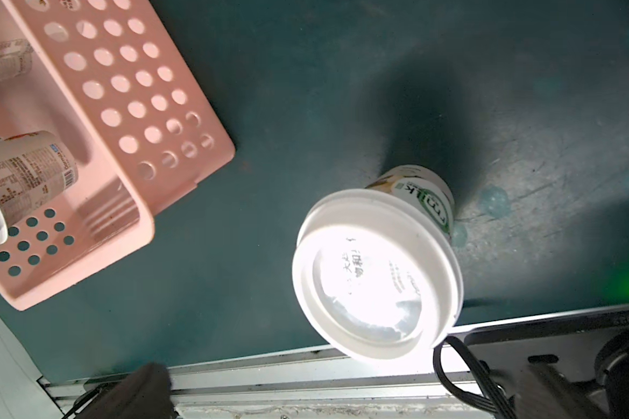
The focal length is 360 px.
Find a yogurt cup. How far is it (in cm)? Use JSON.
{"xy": [374, 270], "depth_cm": 13.8}
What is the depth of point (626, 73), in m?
0.144
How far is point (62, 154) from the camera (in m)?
0.304
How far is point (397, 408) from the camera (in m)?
0.272
